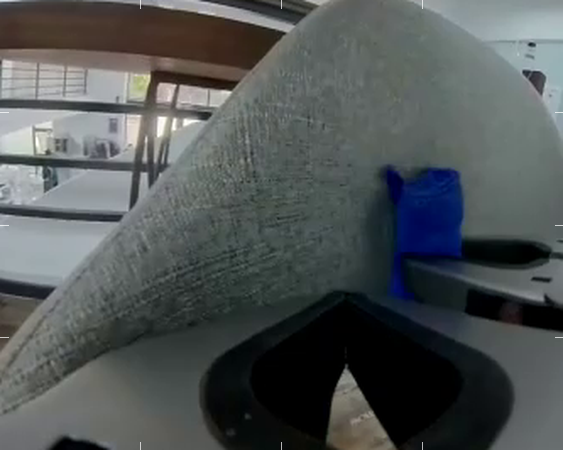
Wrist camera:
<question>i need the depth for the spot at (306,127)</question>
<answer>around 0.101 m</answer>
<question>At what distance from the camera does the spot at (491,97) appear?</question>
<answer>around 0.138 m</answer>
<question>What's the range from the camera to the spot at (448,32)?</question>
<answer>around 0.124 m</answer>
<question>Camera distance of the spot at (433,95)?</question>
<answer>around 0.126 m</answer>
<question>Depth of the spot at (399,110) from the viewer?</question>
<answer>around 0.121 m</answer>
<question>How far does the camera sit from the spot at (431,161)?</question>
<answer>around 0.134 m</answer>
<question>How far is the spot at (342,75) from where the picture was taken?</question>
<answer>around 0.103 m</answer>
